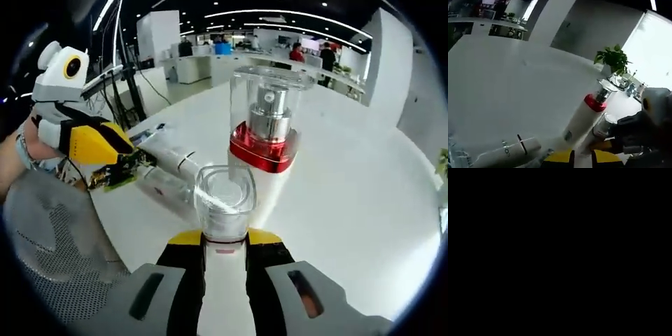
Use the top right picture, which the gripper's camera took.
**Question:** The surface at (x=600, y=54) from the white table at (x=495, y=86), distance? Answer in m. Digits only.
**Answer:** 1.095

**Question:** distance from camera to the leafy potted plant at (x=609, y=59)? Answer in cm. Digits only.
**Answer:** 106.2

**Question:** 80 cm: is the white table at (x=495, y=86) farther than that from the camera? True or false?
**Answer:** False.

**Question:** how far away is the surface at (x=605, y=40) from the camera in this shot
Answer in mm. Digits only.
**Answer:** 2403

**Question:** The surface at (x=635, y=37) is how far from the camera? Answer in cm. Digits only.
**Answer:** 200.1

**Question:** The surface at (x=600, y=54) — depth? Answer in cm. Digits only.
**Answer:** 114.4

